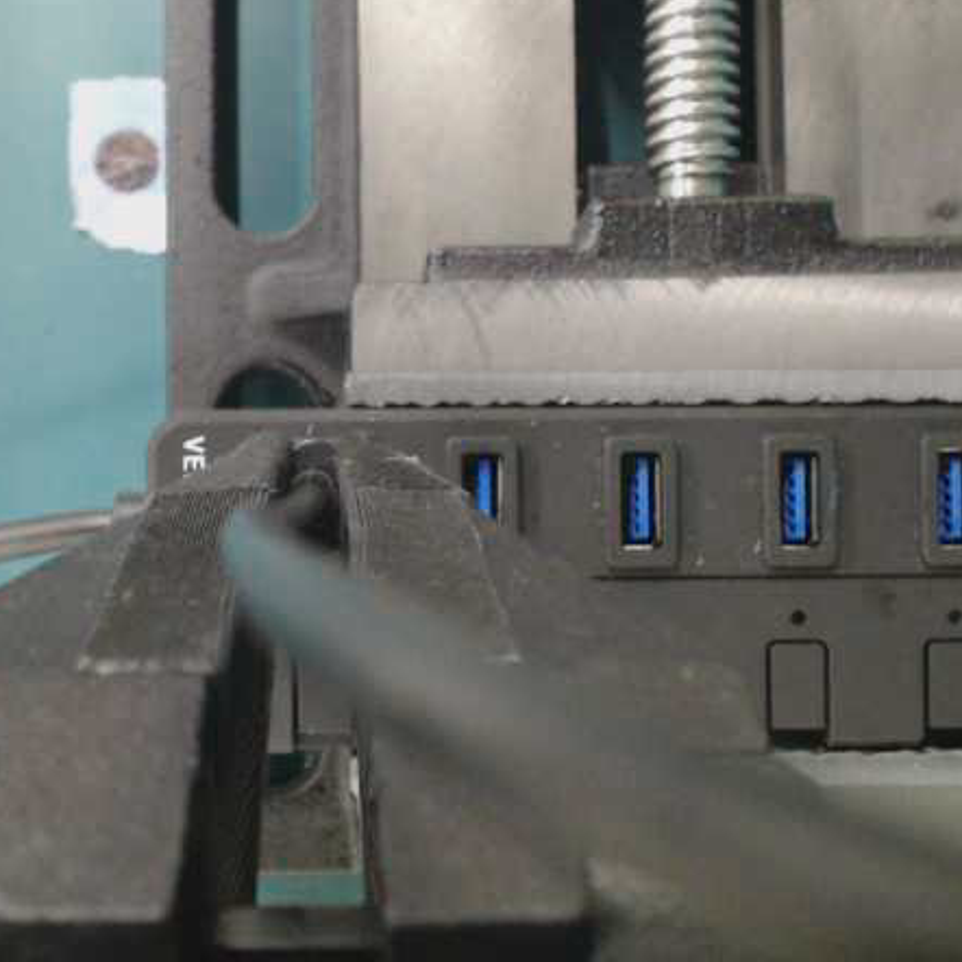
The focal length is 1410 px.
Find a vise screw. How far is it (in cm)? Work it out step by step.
Pixel: (697, 46)
Edge pixels: (645, 58), (738, 58)
Size in the image = 738 - 645 = 93 px
Physical size ~ 1.3 cm
Distance = focal length * physical size / size in the image = 1410 * 1.3 / 93 = 19.7 cm
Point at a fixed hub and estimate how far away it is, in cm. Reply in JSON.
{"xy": [882, 669], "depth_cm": 18.5}
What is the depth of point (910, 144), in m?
0.212
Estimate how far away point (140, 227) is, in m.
0.241
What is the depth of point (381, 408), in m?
0.188
